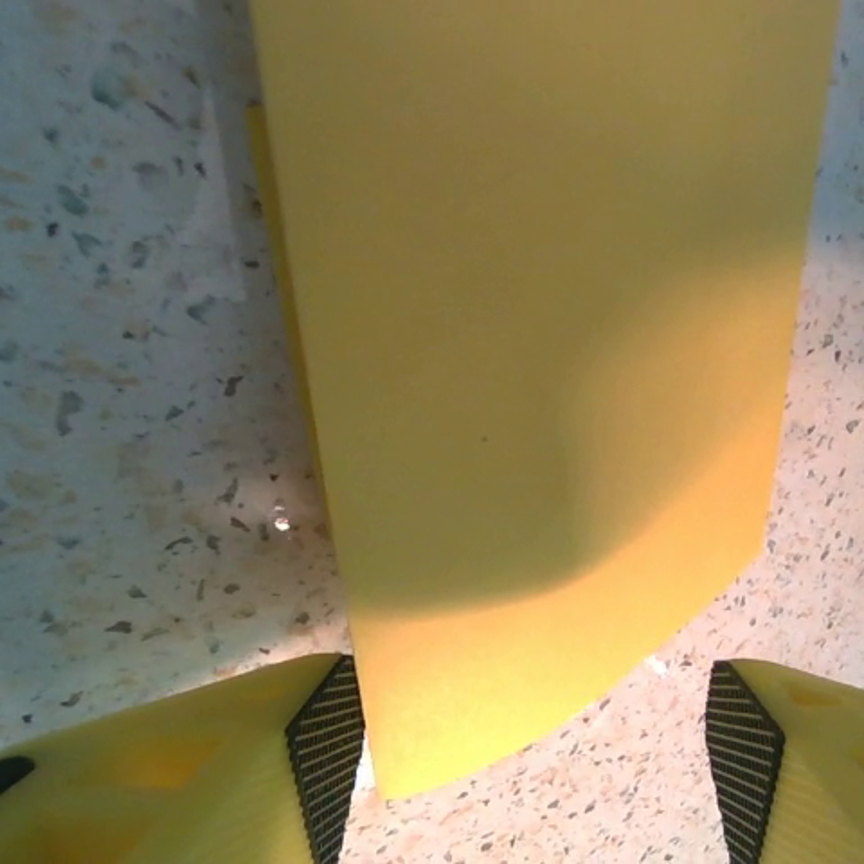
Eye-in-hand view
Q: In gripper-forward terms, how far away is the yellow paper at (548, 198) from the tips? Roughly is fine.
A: About 0.03m, forward only.
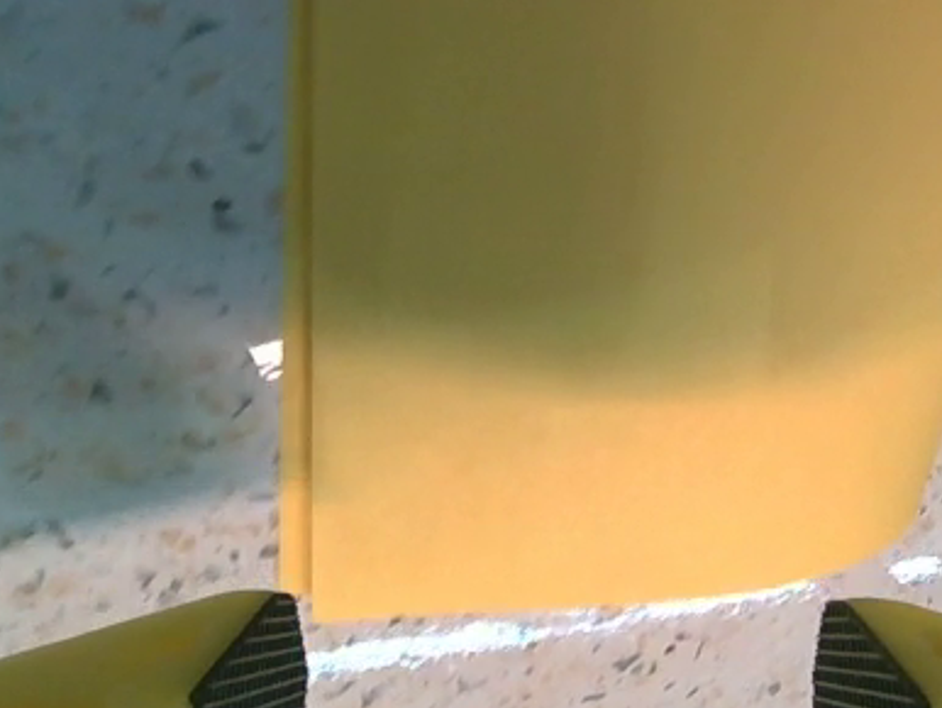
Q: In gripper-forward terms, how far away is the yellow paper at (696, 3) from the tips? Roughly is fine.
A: About 0.04m, forward only.
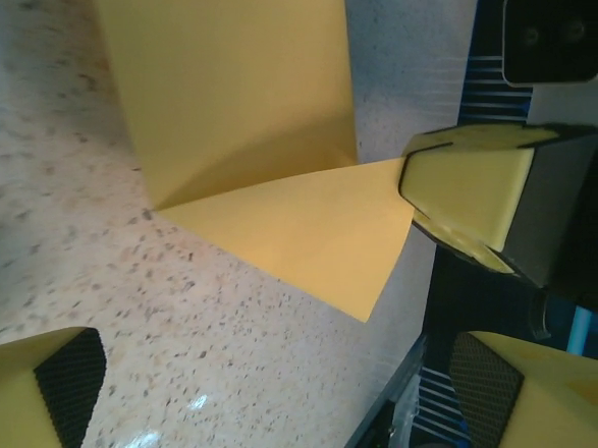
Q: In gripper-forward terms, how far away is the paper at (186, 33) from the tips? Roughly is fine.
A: About 0.05m, forward only.
